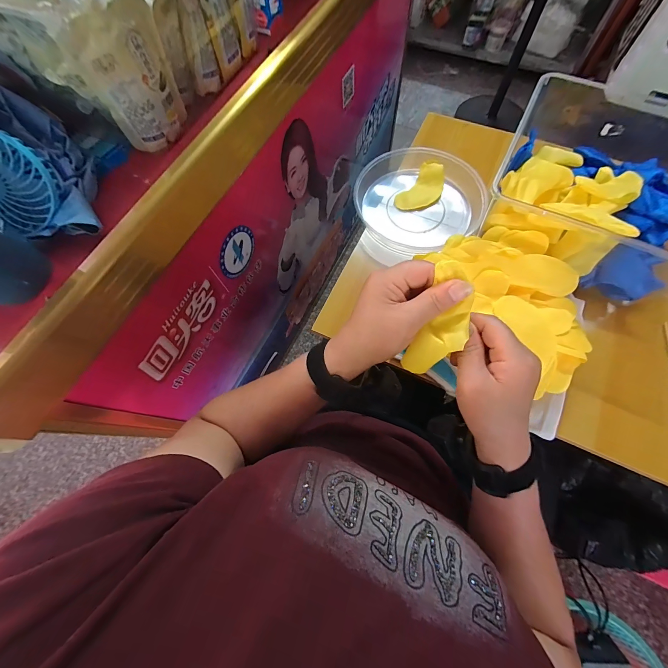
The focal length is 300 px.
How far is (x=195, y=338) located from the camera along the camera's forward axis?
502 millimetres

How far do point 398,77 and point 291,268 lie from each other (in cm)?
65.4

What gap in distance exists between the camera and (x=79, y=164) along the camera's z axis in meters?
0.343

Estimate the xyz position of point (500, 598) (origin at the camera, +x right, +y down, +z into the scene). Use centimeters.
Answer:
(12.6, 20.0, 22.7)

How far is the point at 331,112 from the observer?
2.000 ft

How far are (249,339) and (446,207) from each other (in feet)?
1.612

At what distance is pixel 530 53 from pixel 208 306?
5.733ft

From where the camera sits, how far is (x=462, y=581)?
0.750ft

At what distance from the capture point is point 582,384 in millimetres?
455

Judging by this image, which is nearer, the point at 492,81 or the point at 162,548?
the point at 162,548

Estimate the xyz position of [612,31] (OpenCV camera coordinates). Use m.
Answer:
(1.003, -1.092, 1.075)

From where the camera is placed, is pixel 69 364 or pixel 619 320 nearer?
pixel 69 364

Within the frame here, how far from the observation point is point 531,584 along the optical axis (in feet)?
0.915

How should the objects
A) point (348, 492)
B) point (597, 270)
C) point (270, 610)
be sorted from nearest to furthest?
point (270, 610)
point (348, 492)
point (597, 270)

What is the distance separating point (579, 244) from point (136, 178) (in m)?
0.603

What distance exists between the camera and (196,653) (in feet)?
0.488

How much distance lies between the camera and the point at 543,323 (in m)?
0.409

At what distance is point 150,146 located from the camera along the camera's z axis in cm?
36.8

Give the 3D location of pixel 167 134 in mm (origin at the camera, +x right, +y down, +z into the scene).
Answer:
(-204, -244, 366)

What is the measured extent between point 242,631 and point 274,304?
61.4cm

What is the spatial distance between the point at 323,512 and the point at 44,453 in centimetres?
108.0

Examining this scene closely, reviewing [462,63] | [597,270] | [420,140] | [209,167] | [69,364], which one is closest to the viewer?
[69,364]

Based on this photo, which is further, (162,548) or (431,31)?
(431,31)
